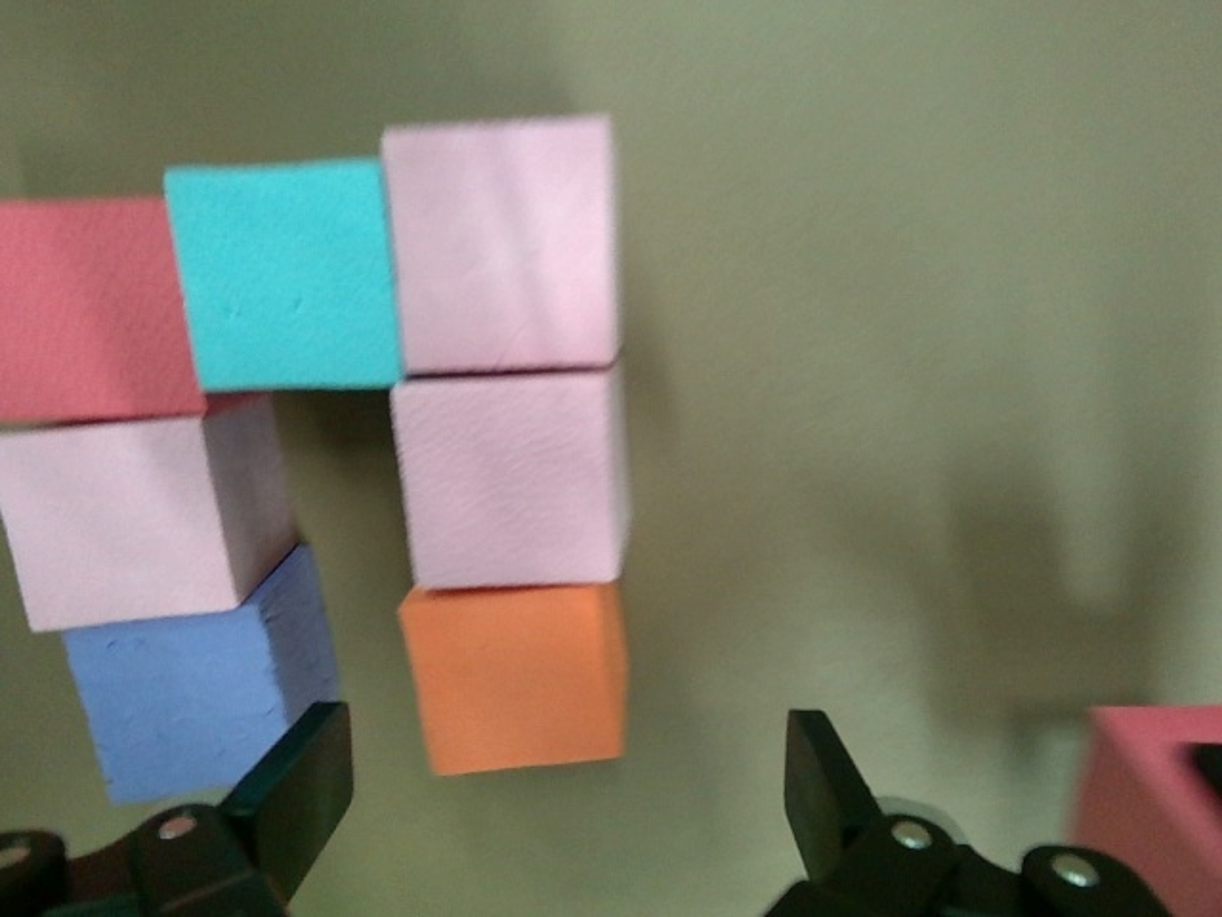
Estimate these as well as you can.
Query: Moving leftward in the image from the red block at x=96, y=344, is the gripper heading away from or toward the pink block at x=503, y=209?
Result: away from
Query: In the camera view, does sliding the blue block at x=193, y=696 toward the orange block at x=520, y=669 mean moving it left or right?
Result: right
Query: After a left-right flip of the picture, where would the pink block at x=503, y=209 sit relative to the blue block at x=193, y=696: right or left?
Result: left
